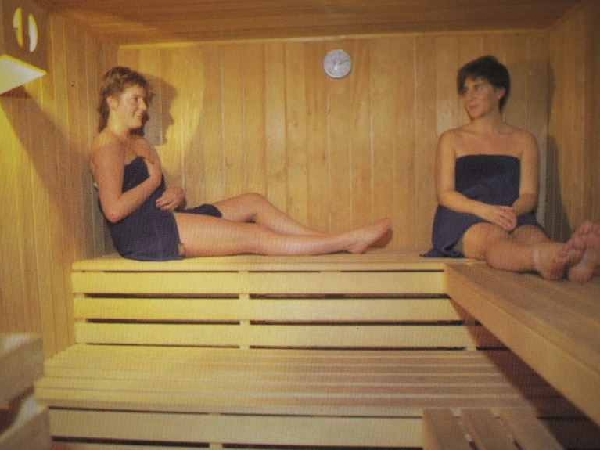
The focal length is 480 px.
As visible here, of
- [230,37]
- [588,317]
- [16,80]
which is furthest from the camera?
[230,37]

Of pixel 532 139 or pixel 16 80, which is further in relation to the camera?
pixel 532 139

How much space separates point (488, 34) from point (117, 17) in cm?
184

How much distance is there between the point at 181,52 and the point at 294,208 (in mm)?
1046

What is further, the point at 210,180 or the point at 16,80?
the point at 210,180

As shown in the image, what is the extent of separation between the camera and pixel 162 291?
1950mm

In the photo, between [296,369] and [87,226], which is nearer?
[296,369]

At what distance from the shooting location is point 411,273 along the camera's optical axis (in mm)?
1892

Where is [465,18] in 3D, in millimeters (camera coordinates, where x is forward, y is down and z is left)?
(2282, -982, -783)

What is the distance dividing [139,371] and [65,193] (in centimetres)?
83

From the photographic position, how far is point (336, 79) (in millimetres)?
2563

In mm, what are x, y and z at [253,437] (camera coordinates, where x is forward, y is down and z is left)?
(1459, 653, 143)

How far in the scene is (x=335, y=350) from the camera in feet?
6.20

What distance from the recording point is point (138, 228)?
2055 mm

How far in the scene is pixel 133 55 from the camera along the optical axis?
2.57m

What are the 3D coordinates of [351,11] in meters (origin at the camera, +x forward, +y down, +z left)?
(2.15, -0.96, -0.23)

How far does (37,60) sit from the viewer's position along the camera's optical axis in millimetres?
1606

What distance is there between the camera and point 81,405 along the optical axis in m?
1.48

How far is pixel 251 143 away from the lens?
2.60m

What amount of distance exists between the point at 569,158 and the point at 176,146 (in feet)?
6.50

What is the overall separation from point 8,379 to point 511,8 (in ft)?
7.76

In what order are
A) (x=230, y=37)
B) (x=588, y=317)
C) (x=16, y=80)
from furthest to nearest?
(x=230, y=37) → (x=16, y=80) → (x=588, y=317)

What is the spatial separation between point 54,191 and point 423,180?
5.91ft
